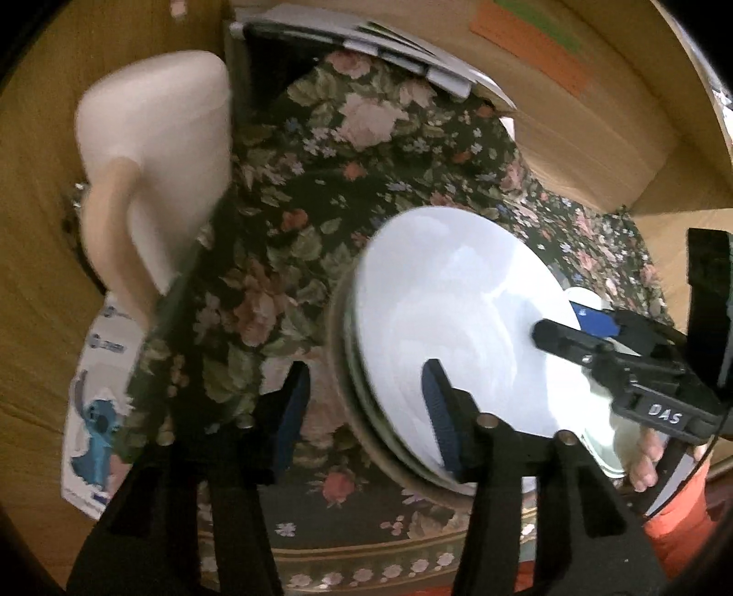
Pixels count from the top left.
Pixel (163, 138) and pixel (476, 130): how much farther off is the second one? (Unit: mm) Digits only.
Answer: 174
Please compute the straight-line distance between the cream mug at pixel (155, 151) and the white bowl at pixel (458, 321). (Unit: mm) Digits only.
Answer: 171
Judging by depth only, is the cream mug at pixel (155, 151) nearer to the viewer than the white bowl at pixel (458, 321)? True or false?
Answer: True
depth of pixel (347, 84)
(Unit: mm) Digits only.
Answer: 190
